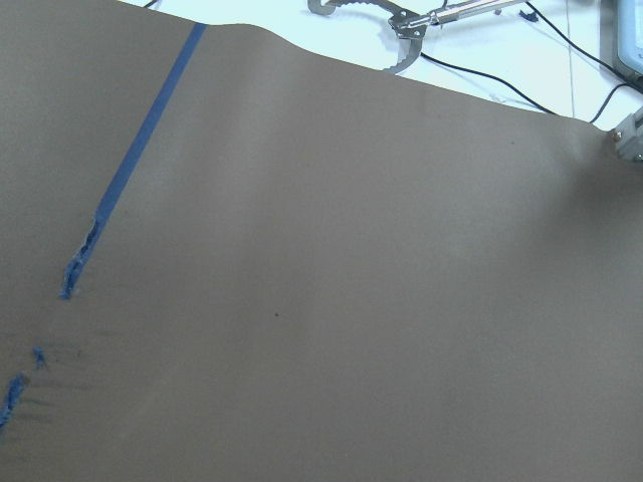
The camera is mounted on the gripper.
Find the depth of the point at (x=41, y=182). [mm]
about 310 mm
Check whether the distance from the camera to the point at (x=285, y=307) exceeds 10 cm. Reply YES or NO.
YES
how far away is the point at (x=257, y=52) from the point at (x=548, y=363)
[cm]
about 32.3 cm
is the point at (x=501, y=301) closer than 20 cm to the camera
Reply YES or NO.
NO
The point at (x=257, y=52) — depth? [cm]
about 39.0 cm
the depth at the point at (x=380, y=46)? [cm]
about 56.6 cm
